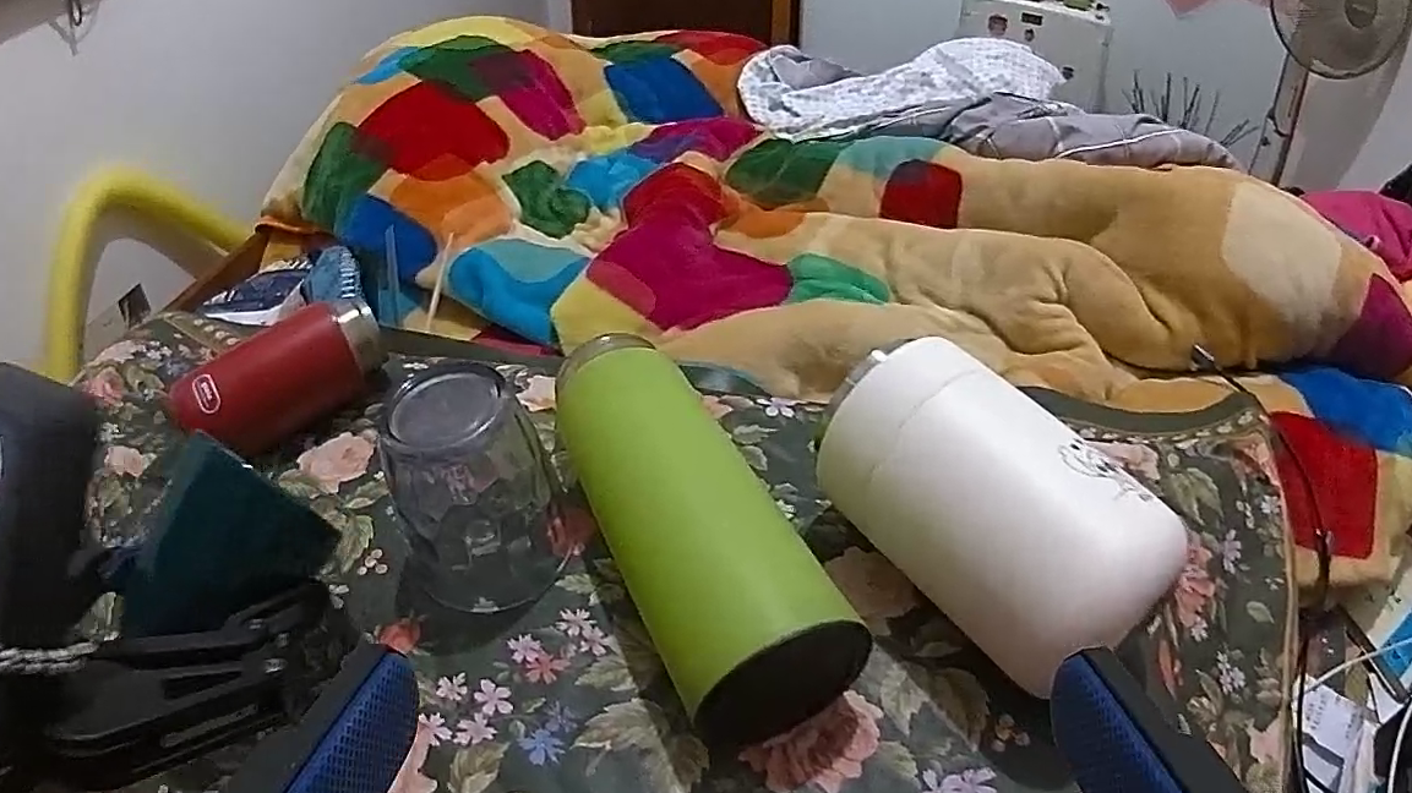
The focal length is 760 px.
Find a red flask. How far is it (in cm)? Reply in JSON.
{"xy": [305, 367], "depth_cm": 35.4}
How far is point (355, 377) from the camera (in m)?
0.374
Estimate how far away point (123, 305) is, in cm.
108.0
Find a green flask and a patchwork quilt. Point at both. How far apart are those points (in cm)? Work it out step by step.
Green flask: at (761, 643), depth ≈ 21.4 cm
Patchwork quilt: at (563, 185), depth ≈ 79.4 cm
Gap across the image ≈ 39.4 cm
Depth gap = 79.4 - 21.4 = 58.0 cm
Distance = √(gap across the image² + depth gap²) = √(39.4² + 58.0²) = 70.1 cm
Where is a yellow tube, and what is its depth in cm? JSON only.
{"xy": [121, 190], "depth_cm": 97.1}
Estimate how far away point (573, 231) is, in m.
0.755
